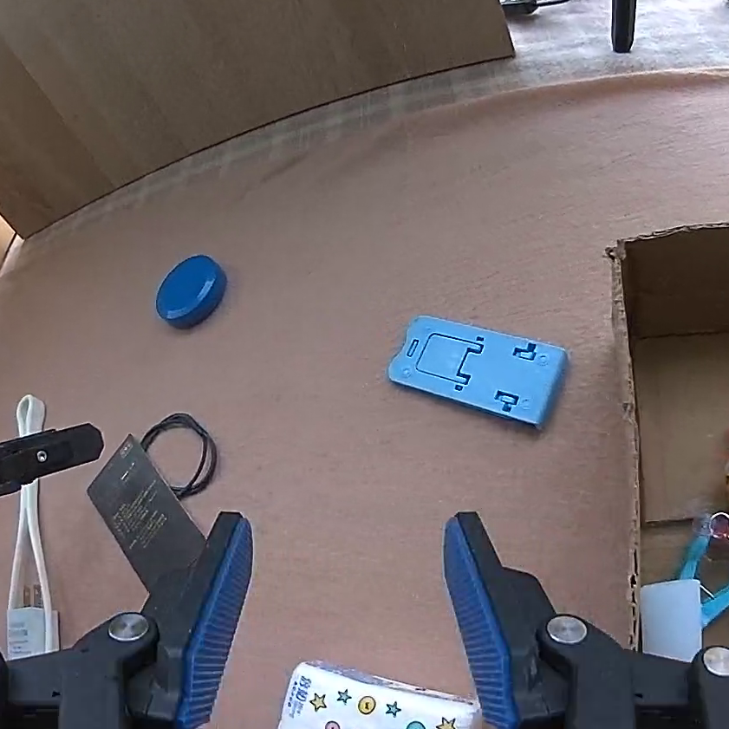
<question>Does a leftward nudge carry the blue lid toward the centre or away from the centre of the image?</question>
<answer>Away from the centre</answer>
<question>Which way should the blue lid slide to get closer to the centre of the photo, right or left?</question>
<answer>Right</answer>
